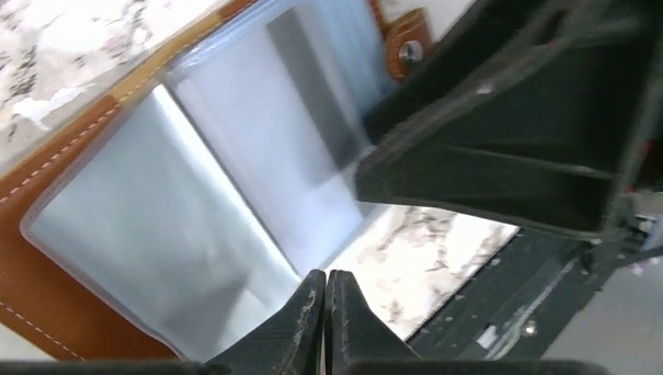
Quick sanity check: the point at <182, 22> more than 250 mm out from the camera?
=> no
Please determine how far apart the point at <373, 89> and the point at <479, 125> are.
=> 60 mm
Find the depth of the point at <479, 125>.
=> 137 mm
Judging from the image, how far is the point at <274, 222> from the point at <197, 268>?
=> 31 mm
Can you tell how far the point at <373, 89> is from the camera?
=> 187 mm
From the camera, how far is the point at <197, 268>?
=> 154 mm
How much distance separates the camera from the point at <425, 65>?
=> 167 mm
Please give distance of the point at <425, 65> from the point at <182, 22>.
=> 80 mm
